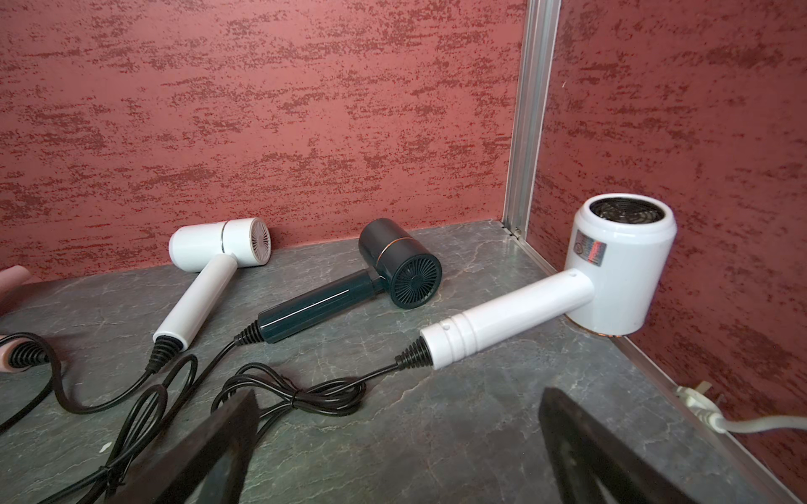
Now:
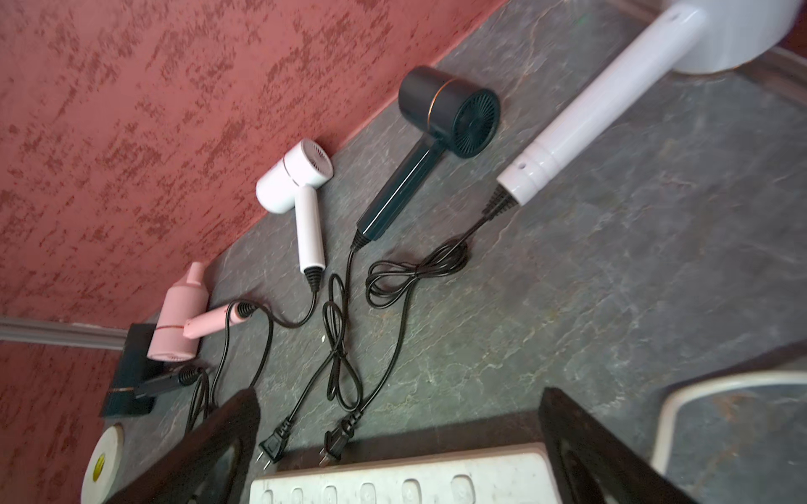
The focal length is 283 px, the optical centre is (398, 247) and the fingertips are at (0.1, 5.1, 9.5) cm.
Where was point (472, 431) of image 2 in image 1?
out of view
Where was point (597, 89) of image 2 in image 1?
[517, 297]
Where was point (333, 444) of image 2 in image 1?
out of view
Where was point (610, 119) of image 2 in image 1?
[524, 326]
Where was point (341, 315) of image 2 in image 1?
[161, 419]
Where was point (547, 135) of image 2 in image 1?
[474, 313]
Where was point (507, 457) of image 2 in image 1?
out of view
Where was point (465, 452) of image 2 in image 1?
out of view
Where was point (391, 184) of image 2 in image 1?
[316, 293]
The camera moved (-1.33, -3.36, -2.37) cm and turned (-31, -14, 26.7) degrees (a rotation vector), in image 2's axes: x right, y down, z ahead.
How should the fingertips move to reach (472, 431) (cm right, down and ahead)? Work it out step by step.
Match in image 1: out of view, so can't triangulate
Estimated depth ≈ 23.1 cm
Right of the camera ≈ 6.1 cm
Down from the camera ≈ 14.0 cm
From the fingertips = (right, down, depth) - fingertips = (6.1, 14.0, 23.1) - (0.1, 5.1, 9.5) = (6.0, 8.9, 13.6) cm
Between the fingers? no
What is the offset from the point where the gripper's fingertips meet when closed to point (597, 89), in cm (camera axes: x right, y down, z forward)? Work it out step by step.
Match in image 1: (517, 297)
Lens distortion: small, but non-square pixels can throw off triangulation
Estimated depth ≈ 21.6 cm
Right of the camera ≈ 15.2 cm
Down from the camera ≈ -11.2 cm
From the fingertips = (right, down, depth) - fingertips = (15.2, -11.2, 21.6) - (0.1, 5.1, 9.5) = (15.1, -16.3, 12.1) cm
Between the fingers? no
